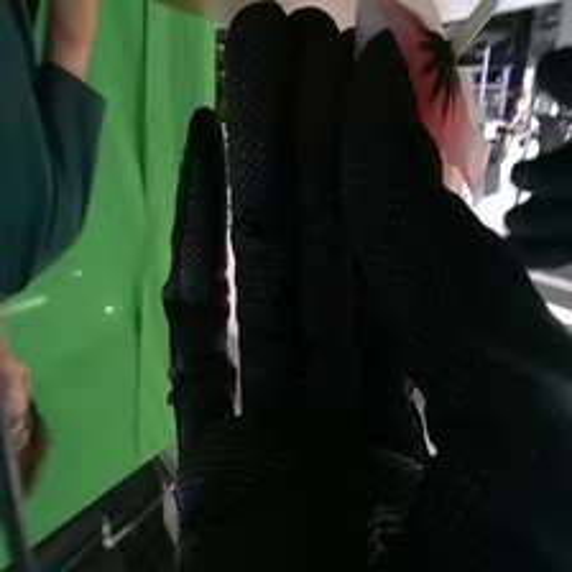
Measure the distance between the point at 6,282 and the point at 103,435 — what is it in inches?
31.64

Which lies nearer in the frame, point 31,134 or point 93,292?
point 31,134

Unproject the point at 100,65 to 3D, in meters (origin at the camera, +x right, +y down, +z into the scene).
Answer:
(-0.679, -0.446, 1.033)

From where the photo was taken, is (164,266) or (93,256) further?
(164,266)

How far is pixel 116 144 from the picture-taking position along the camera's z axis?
1.116 metres

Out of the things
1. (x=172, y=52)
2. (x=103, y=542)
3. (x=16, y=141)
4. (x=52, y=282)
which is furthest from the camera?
(x=103, y=542)

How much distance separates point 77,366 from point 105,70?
0.663 m

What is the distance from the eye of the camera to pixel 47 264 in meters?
0.672

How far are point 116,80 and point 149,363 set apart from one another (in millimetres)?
725

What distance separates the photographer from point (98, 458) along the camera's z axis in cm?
126.8

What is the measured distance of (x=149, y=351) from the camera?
138.8 centimetres

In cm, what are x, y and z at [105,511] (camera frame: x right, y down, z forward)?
(-151.5, 106.2, 236.9)

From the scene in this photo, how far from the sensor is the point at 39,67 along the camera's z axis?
632mm

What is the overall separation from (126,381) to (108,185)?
20.25 inches

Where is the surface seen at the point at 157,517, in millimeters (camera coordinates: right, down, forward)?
(-1246, 1240, 2710)

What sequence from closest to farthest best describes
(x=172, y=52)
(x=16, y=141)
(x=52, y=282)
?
(x=16, y=141)
(x=52, y=282)
(x=172, y=52)

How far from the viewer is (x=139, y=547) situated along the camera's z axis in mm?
2535

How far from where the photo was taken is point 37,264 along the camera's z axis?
0.641 m

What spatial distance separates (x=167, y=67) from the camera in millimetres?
1230

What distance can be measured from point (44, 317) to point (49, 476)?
0.371m

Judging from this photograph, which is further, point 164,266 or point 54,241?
point 164,266

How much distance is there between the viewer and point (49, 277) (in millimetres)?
1031

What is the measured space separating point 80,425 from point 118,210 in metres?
0.530
